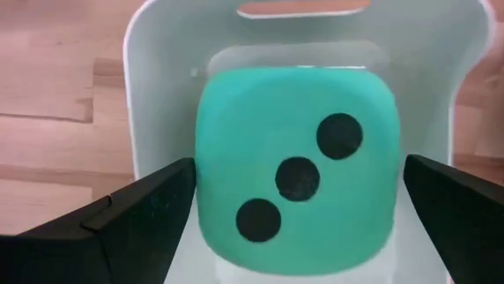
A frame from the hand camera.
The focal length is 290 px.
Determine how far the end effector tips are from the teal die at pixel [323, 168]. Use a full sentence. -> The gap between the jaw tips and the teal die at pixel [323, 168] is about 0.021 m.
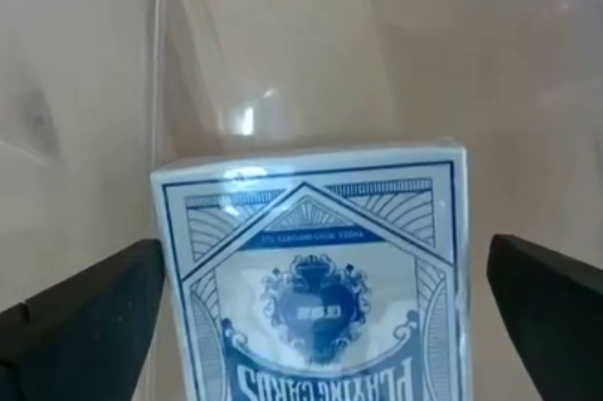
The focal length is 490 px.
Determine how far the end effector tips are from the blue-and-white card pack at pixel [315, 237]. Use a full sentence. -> The gap between the jaw tips and the blue-and-white card pack at pixel [315, 237] is about 0.009 m.
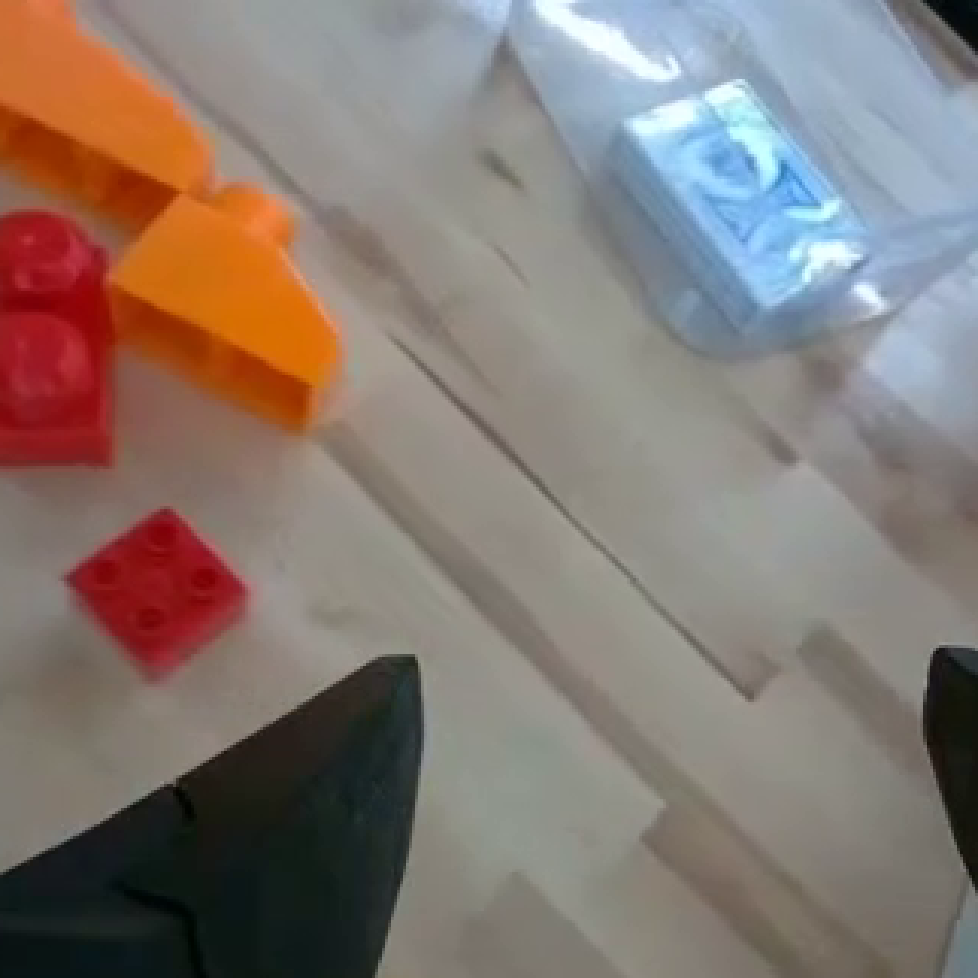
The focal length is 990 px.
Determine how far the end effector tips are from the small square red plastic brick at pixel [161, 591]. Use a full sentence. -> The gap between the jaw tips and the small square red plastic brick at pixel [161, 591] is about 0.186 m.
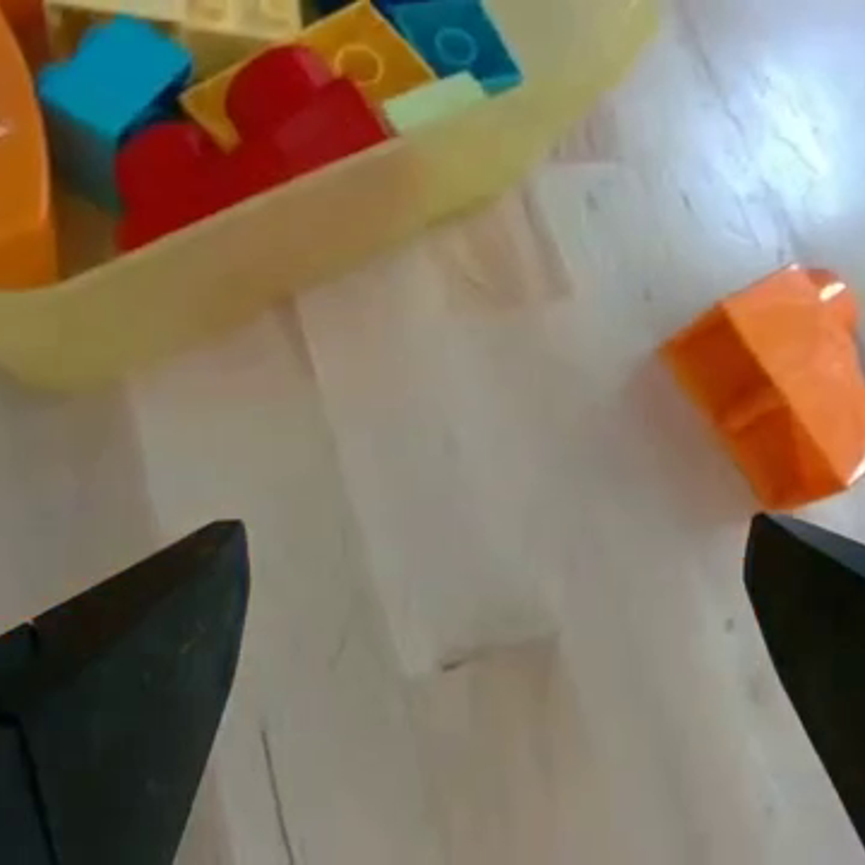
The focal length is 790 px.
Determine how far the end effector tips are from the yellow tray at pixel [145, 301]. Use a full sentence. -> The gap between the jaw tips and the yellow tray at pixel [145, 301] is about 0.095 m.
